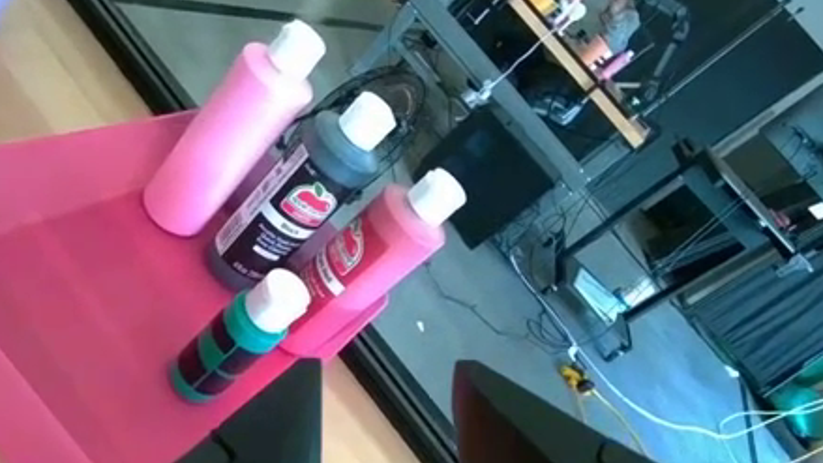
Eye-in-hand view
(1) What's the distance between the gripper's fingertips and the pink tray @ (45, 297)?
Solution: about 28.5 cm
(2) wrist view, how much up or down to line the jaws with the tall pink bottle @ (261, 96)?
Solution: up: 3.2 cm
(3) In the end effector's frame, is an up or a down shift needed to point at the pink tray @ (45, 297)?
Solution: down
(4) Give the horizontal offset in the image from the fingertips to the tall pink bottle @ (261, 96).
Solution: left: 5.5 cm
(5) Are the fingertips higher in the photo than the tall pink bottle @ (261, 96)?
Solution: no
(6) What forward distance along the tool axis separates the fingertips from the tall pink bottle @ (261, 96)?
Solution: about 27.3 cm
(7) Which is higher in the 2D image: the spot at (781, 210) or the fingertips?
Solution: the spot at (781, 210)
